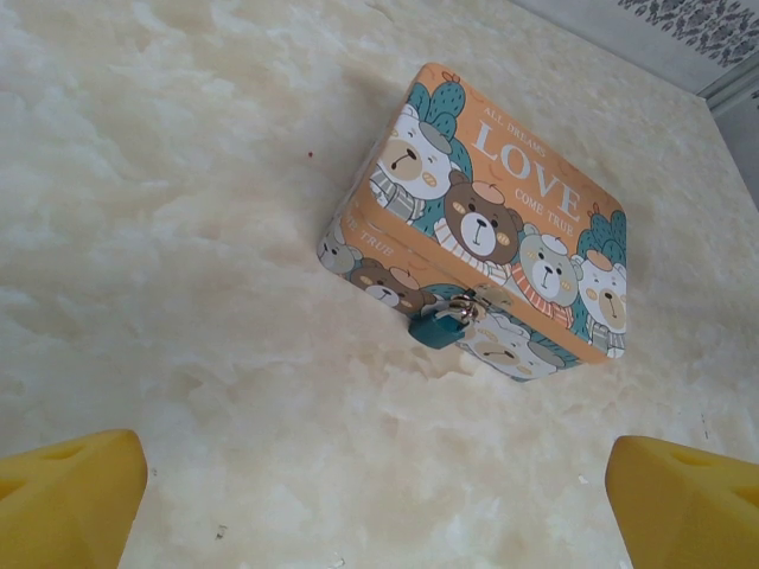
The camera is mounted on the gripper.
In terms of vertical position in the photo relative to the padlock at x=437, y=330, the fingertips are further down.
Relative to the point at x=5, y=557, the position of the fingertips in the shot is higher.
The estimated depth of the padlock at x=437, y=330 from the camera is 272 mm.
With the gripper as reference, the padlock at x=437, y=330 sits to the right.
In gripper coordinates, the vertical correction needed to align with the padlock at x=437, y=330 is 69 mm down.
